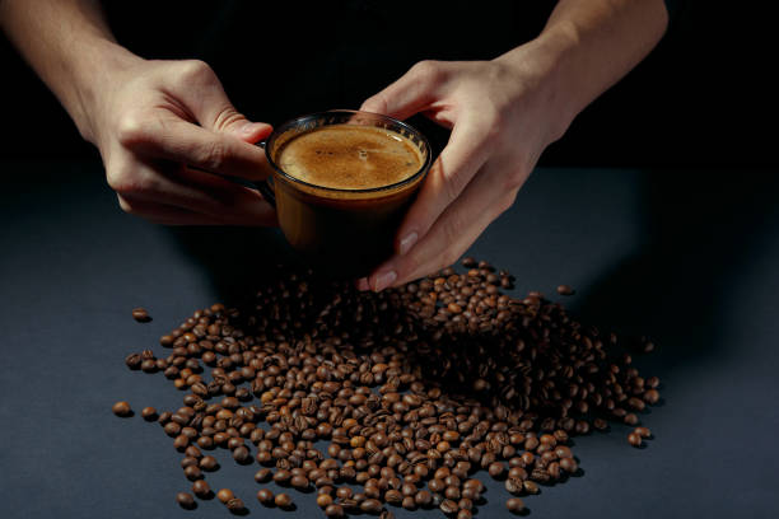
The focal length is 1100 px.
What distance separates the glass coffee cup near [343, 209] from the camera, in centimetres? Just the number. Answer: 51.1
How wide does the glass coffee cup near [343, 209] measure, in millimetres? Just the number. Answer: 80
